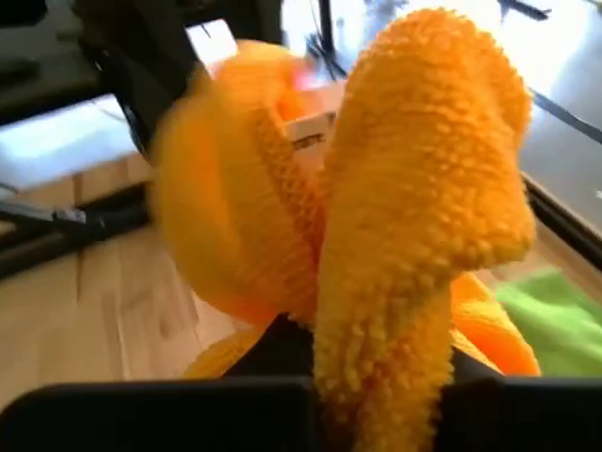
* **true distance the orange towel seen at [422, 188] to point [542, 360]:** 0.362 metres.
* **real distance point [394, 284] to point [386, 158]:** 0.020 metres.
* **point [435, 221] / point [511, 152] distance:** 0.019 metres.
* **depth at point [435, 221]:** 0.059 metres.
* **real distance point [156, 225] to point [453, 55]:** 0.538 metres.
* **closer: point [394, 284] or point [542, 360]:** Point [394, 284].
